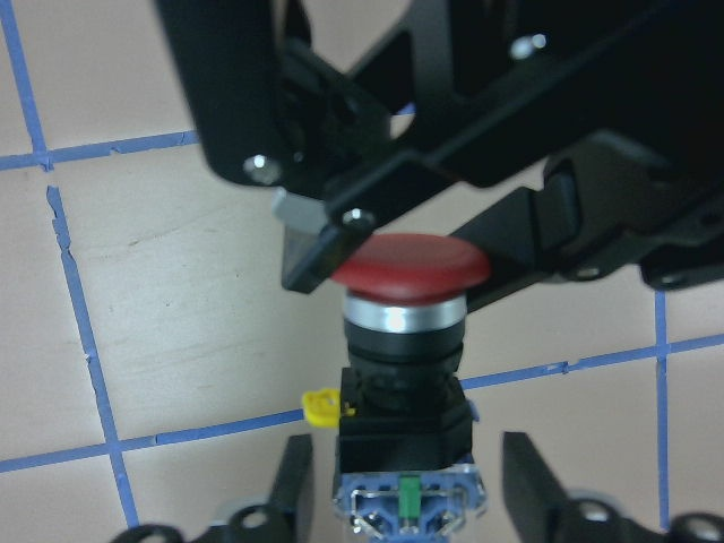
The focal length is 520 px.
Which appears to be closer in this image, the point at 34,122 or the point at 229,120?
the point at 229,120

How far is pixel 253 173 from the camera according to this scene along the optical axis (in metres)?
0.097

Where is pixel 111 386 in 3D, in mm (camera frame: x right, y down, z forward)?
(-208, 92, 429)

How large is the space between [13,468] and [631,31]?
1.721ft

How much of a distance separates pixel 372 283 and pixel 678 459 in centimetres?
50.2

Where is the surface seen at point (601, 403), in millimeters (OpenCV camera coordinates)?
(216, 119, 480)

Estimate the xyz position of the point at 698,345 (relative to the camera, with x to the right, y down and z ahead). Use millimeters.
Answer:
(306, 66, 481)

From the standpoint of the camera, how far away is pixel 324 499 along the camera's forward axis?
0.468 metres

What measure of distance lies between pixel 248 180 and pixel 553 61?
0.056m

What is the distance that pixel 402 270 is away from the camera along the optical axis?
13.4 centimetres

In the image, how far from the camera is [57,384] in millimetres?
424

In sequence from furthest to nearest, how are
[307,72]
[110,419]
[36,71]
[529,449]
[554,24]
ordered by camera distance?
[110,419]
[36,71]
[529,449]
[307,72]
[554,24]

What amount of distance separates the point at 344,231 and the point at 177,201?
33.6cm

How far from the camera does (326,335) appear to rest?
0.441m

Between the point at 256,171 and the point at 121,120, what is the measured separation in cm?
35.3

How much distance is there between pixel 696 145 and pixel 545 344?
404 mm

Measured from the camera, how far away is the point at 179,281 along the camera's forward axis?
0.420 metres

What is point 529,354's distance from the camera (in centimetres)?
46.4

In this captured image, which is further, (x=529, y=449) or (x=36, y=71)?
(x=36, y=71)

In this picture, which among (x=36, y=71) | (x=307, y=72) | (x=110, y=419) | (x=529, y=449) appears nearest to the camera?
(x=307, y=72)

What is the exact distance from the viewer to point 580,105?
0.078 m

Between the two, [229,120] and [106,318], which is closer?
[229,120]

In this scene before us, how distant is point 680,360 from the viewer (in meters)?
0.481
